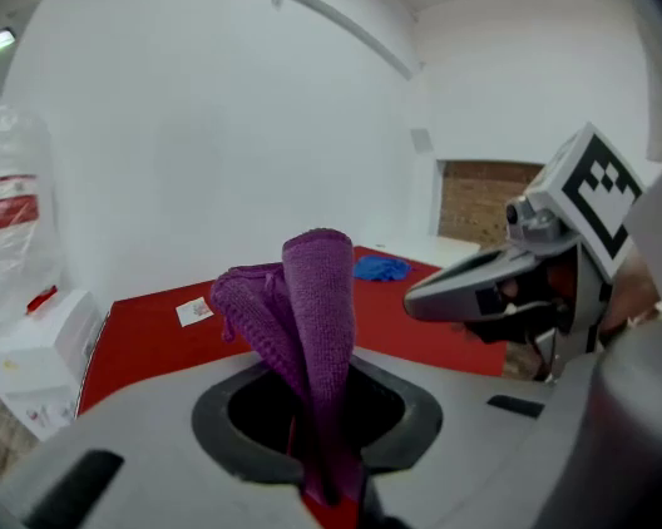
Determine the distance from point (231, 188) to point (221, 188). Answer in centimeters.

3.6 centimeters.

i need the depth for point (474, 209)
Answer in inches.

58.7 inches.

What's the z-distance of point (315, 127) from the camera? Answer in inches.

29.1 inches.

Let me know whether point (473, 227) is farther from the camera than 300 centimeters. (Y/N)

N.

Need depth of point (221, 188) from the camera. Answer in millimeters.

561 millimeters.

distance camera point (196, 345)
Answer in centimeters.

33.5 centimeters.

